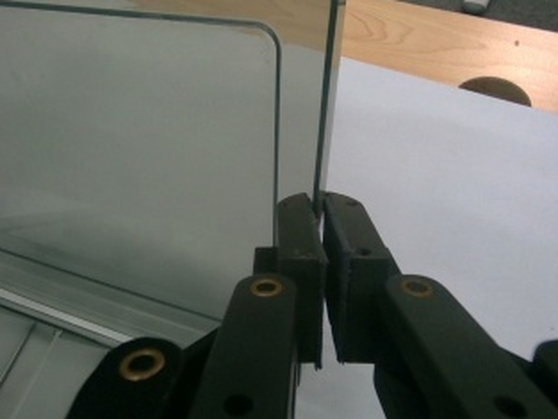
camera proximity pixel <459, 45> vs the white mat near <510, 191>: the white mat near <510, 191>
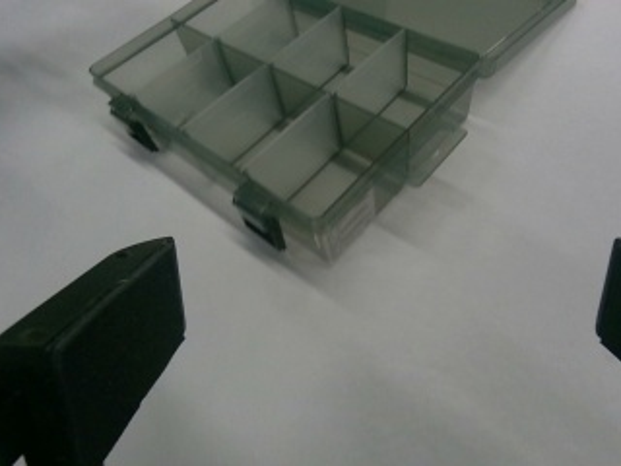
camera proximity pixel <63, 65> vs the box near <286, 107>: the box near <286, 107>
